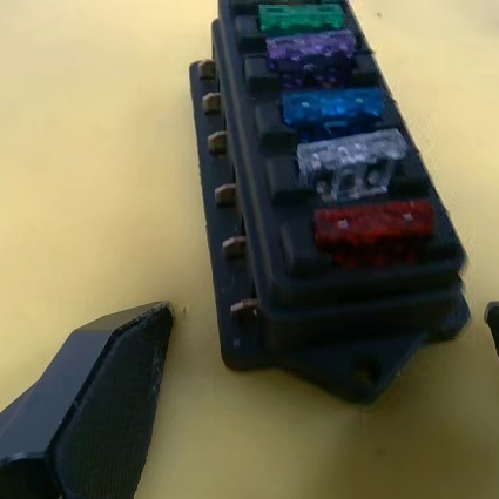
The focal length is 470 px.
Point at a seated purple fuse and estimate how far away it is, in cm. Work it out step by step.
Location: (312, 59)
Edge pixels: (272, 65), (352, 56)
Size in the image = sqrt((352 - 272)^2 + (65 - 56)^2) = 81 px
Actual size: about 1.9 cm
Depth = focal length * actual size / size in the image = 470 * 1.9 / 81 = 11.0 cm
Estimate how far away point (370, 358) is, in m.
0.09
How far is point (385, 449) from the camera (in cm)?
9.4
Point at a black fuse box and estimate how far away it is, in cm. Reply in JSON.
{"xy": [336, 308], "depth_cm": 8.5}
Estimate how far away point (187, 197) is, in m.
0.12
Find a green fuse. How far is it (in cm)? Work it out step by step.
Location: (281, 20)
Edge pixels: (261, 20), (344, 18)
Size in the image = sqrt((344 - 261)^2 + (20 - 18)^2) = 83 px
Actual size: about 2.1 cm
Depth = focal length * actual size / size in the image = 470 * 2.1 / 83 = 11.9 cm
